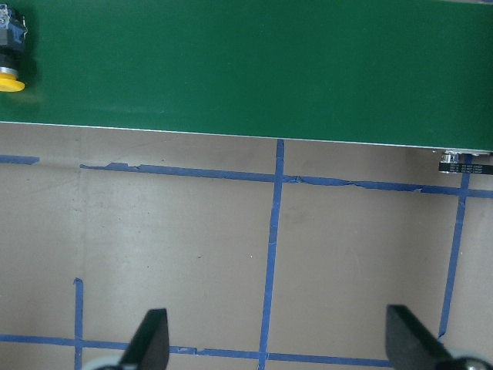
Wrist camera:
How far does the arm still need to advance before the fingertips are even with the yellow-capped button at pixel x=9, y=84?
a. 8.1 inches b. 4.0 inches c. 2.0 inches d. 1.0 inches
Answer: a. 8.1 inches
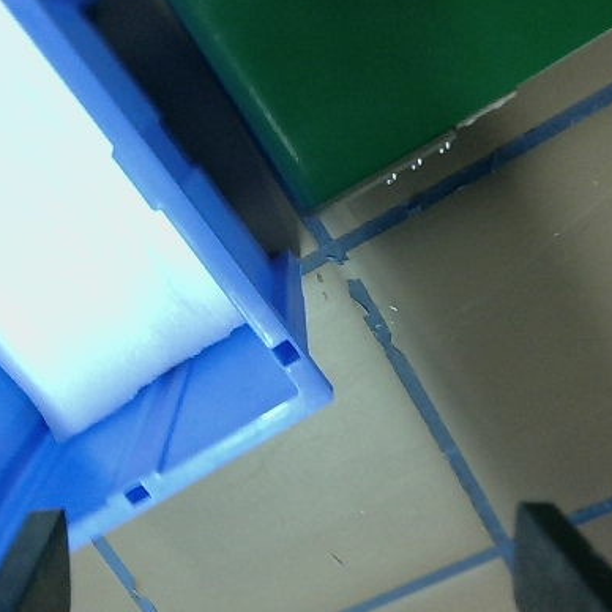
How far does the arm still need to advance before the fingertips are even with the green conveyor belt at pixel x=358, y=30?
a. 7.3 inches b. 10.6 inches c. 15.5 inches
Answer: a. 7.3 inches
